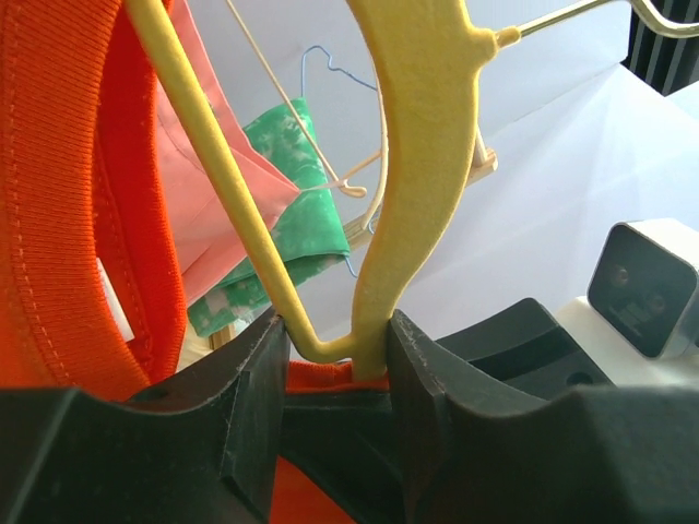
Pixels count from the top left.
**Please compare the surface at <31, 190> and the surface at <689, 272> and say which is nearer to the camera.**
the surface at <31, 190>

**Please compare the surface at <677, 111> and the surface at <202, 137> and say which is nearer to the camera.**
the surface at <202, 137>

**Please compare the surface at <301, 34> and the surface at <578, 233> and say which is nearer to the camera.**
the surface at <301, 34>

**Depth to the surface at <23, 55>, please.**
8.1 cm

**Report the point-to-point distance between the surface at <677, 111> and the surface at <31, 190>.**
101.6 cm

